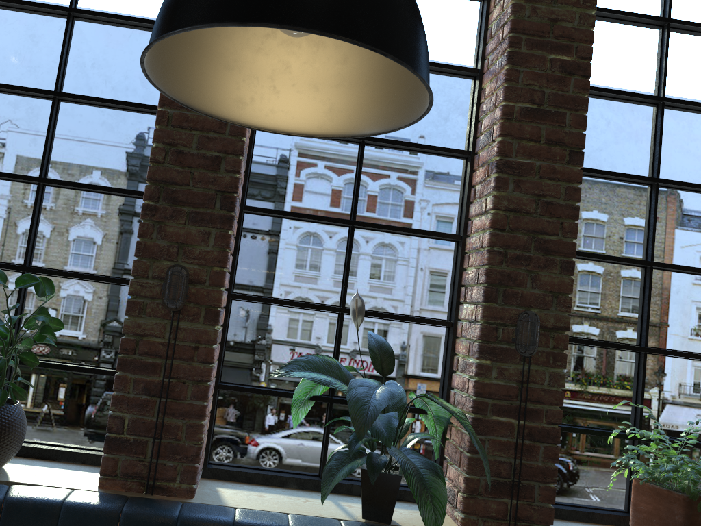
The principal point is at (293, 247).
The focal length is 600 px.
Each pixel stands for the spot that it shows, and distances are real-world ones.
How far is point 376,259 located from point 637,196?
3.65 feet

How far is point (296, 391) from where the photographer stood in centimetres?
222

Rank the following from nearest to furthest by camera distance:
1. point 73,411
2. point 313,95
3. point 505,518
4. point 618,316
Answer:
point 313,95 → point 505,518 → point 73,411 → point 618,316

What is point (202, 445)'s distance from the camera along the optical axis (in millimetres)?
2010

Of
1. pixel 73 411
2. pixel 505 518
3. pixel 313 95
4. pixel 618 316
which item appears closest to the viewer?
pixel 313 95

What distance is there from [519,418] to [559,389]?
181mm

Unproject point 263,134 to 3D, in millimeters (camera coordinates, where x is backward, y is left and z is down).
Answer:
(-2400, 121, -449)

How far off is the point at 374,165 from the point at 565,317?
0.90 metres

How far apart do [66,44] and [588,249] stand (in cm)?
224

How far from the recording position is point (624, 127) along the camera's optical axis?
8.19 feet

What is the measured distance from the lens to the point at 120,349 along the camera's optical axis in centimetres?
201

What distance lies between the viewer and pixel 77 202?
2331 millimetres

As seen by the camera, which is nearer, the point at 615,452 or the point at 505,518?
the point at 505,518

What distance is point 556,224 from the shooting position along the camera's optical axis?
2.14m

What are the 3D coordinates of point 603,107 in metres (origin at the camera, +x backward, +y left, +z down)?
(-2.50, -1.28, -0.58)

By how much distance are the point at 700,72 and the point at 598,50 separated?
0.45 meters

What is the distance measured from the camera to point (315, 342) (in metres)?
2.34

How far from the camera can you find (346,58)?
1.31 meters

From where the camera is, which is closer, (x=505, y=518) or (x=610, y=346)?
(x=505, y=518)

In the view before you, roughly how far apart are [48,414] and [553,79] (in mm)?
2226

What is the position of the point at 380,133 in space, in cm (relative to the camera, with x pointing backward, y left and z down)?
(-127, -18, -24)

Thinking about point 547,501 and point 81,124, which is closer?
point 547,501

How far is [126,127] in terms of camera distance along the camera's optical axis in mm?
2370
